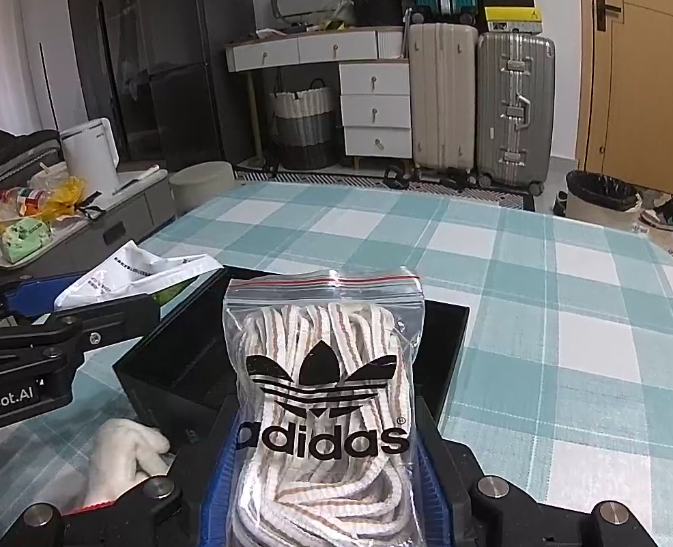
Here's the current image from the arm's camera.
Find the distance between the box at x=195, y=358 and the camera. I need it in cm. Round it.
27 centimeters.

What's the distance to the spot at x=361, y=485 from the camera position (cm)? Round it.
9 centimeters.

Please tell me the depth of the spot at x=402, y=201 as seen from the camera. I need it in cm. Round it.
58 centimeters.

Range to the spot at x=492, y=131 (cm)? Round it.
169 centimeters.

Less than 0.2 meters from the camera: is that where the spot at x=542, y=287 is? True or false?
False.

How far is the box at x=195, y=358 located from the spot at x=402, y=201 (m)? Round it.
0.39 meters.

